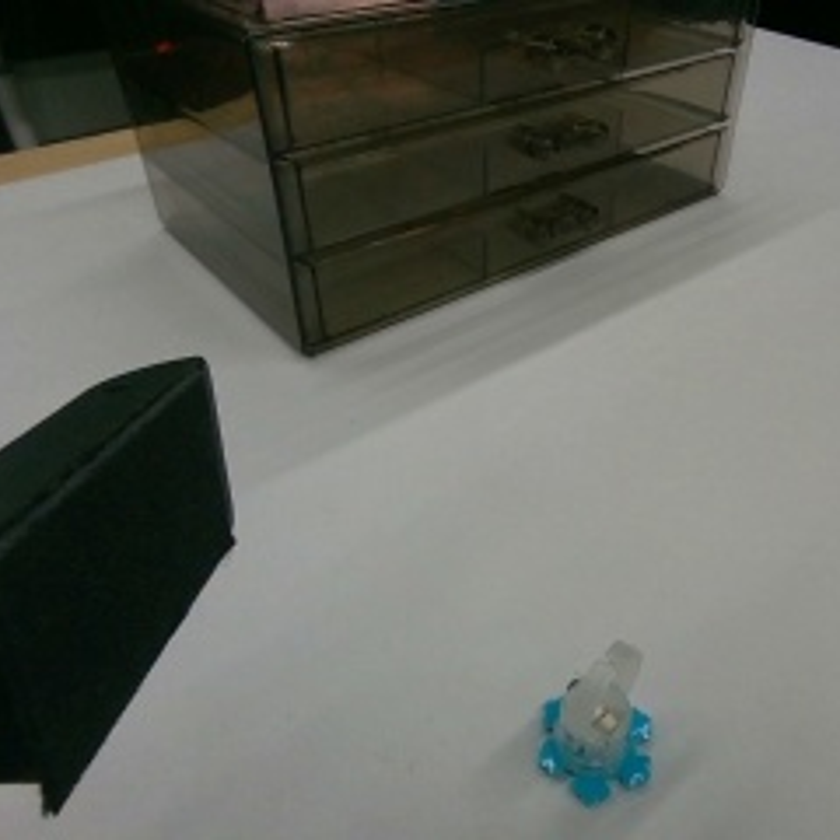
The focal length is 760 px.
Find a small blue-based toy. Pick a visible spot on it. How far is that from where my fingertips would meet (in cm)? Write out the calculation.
Where the fingertips would meet: at (600, 433), depth ≈ 11.2 cm
Small blue-based toy: at (596, 726), depth ≈ 14.9 cm
Ahead = object depth - fingertip depth = 14.9 - 11.2 = 3.7 cm
Right of the fingertips ≈ 0.3 cm
Down from the fingertips ≈ 5.8 cm
Straight-line distance = √(ahead² + right² + down²) = √(3.7² + 0.3² + 5.8²) = 6.9 cm
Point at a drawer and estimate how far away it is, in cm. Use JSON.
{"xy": [355, 194], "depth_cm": 24.7}
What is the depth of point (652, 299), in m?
0.31
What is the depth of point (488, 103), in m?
0.26
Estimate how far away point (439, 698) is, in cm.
17.0
